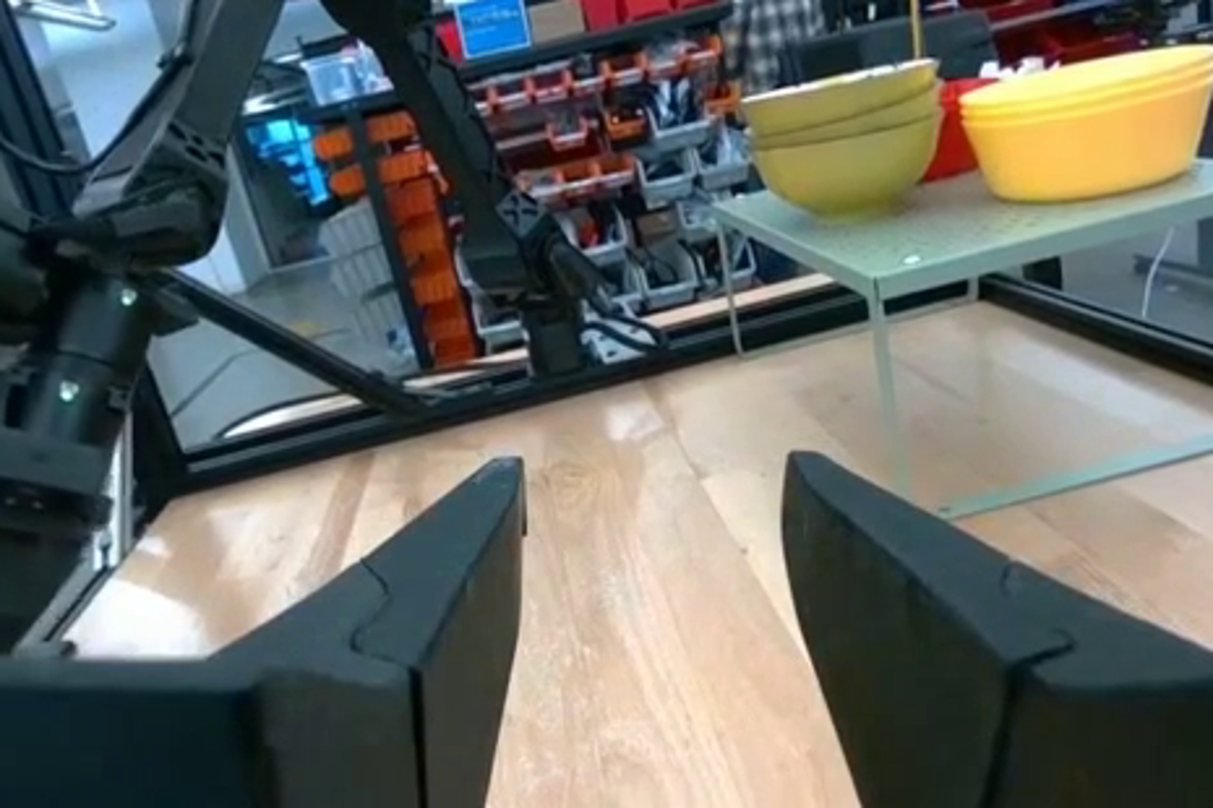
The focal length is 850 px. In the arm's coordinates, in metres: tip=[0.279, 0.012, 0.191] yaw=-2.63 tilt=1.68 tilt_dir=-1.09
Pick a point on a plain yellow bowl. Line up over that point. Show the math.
Plain yellow bowl: pixel (841, 178)
Spot straight below the gripper: below the image
Error right in the image ≈ 0.149 m
Error up in the image ≈ 0.394 m
Image right, in the arm's axes = (cos(yaw), sin(yaw)) = (cos(-2.63), sin(-2.63)) = (-0.872, -0.490)
Image up, in the arm's axes = (-sin(yaw), cos(yaw)) = (0.490, -0.872)
Move = error right × image right + error up × image up = 0.149 × (-0.872, -0.490) + 0.394 × (0.490, -0.872) = (0.063, -0.417) m
Goal = tip + move = (0.279, 0.012) + (0.063, -0.417) = (0.342, -0.405) m
Length of the move = √(0.063² + (-0.417)²) = 0.422 m
Lined up before the move (within 0.02 m)? 0.422 ≥ 0.02, so no
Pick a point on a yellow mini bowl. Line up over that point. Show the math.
Yellow mini bowl: pixel (1091, 79)
Spot straight below the gripper: below the image
Error right in the image ≈ 0.253 m
Error up in the image ≈ 0.319 m
Image right, in the arm's axes = (cos(yaw), sin(yaw)) = (cos(-2.63), sin(-2.63)) = (-0.872, -0.490)
Image up, in the arm's axes = (-sin(yaw), cos(yaw)) = (0.490, -0.872)
Move = error right × image right + error up × image up = 0.253 × (-0.872, -0.490) + 0.319 × (0.490, -0.872) = (-0.064, -0.402) m
Goal = tip + move = (0.279, 0.012) + (-0.064, -0.402) = (0.215, -0.390) m
Length of the move = √((-0.064)² + (-0.402)²) = 0.407 m
Lined up before the move (within 0.02 m)? 0.407 ≥ 0.02, so no
